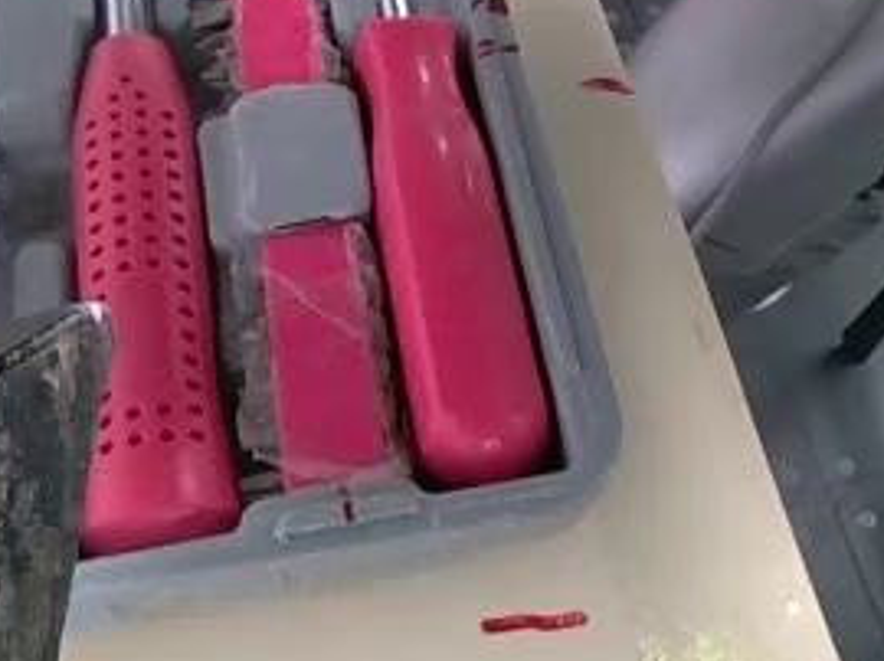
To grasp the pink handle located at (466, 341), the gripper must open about two centimetres.
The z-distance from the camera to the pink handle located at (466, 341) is twenty centimetres.
